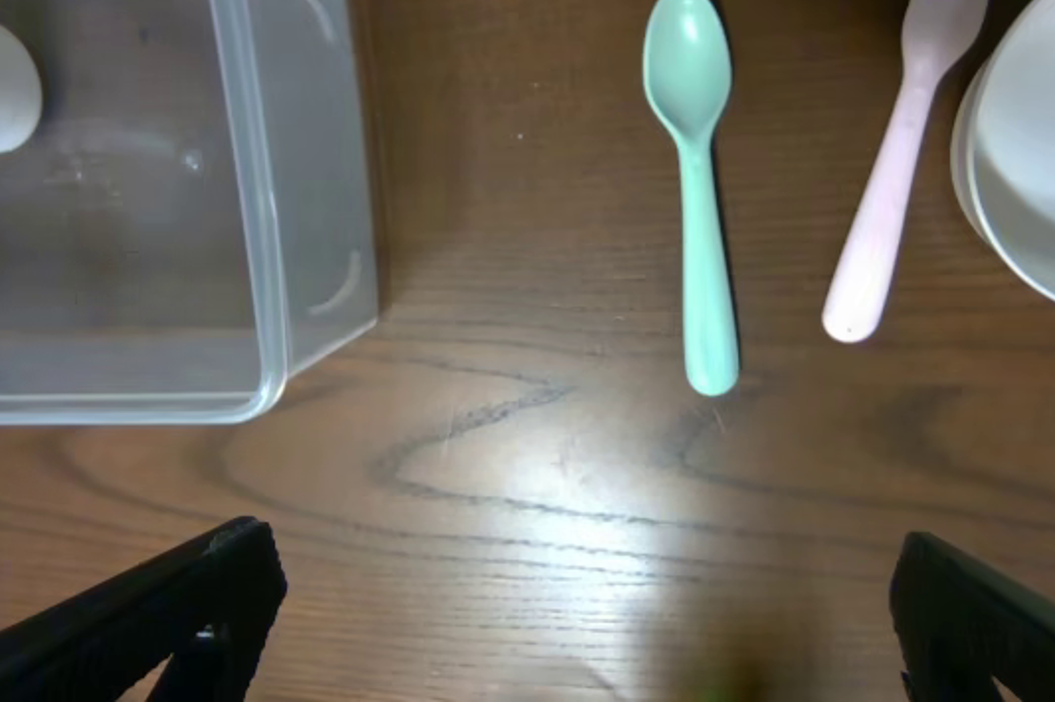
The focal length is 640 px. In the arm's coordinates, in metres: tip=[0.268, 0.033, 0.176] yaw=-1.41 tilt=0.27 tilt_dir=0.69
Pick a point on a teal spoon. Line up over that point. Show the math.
Teal spoon: at (685, 46)
Spot straight below the gripper: (639, 339)
Offset right in the image: about 0.017 m
Offset up in the image: about 0.115 m
Image right, in the arm's axes = (cos(yaw), sin(yaw)) = (cos(-1.41), sin(-1.41)) = (0.160, -0.987)
Image up, in the arm's axes = (-sin(yaw), cos(yaw)) = (0.987, 0.160)
Move = offset right * image right + offset up * image up = 0.017 * (0.160, -0.987) + 0.115 * (0.987, 0.160) = (0.116, 0.002) m
New position = tip + move = (0.268, 0.033) + (0.116, 0.002) = (0.384, 0.035) m
Distance to move = sqrt(0.116^2 + 0.002^2) = 0.116 m
Lined up already (within 0.02 m)? 0.116 >= 0.02, so no
